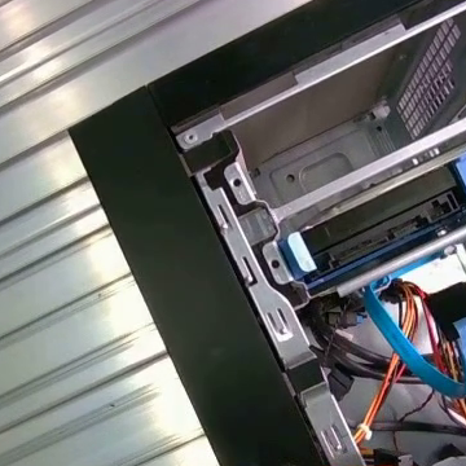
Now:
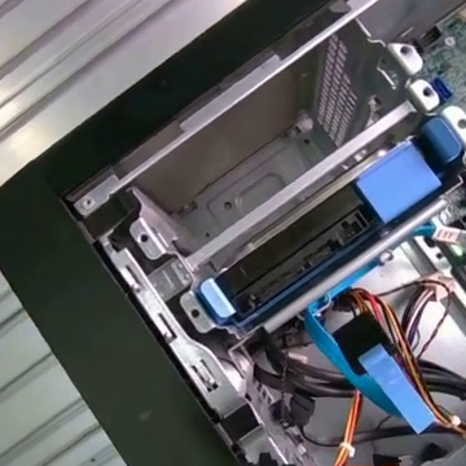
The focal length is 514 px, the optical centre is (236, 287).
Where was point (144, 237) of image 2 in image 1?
[237, 182]
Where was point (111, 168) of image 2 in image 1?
[219, 108]
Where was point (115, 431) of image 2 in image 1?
[182, 362]
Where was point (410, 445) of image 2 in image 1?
[428, 443]
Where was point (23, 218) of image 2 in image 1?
[126, 141]
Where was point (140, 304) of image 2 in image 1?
[227, 245]
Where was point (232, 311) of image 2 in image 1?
[313, 267]
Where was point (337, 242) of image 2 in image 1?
[425, 219]
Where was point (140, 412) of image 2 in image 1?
[210, 348]
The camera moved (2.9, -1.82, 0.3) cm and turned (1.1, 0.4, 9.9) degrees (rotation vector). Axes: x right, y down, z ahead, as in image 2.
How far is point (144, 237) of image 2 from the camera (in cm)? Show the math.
Same point in image 1: (237, 182)
Lens distortion: small
Without the rotation = (237, 182) rotated by (-1.1, -0.4, -9.9) degrees = (216, 194)
Parallax in x = 216 − 144 = 72 px
Pixels from centre = 216 − 236 = -20 px
Depth = (focal length × move right − pixels from centre × move ahead) ÷ parallax = (514 × 2.9 − (-20) × 0.3) ÷ 72 = (1490.6 − (-6)) ÷ 72 = 1496.6 ÷ 72 = 20.8 cm
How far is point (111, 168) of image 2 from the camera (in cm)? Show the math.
Same point in image 1: (219, 108)
Lens distortion: small
Without the rotation = (219, 108) rotated by (-1.1, -0.4, -9.9) degrees = (186, 125)
Parallax in x = 186 − 111 = 75 px
Pixels from centre = 186 − 236 = -50 px
Depth = (focal length × move right − pixels from centre × move ahead) ÷ parallax = (514 × 2.9 − (-50) × 0.3) ÷ 75 = (1490.6 − (-15)) ÷ 75 = 1505.6 ÷ 75 = 20.1 cm
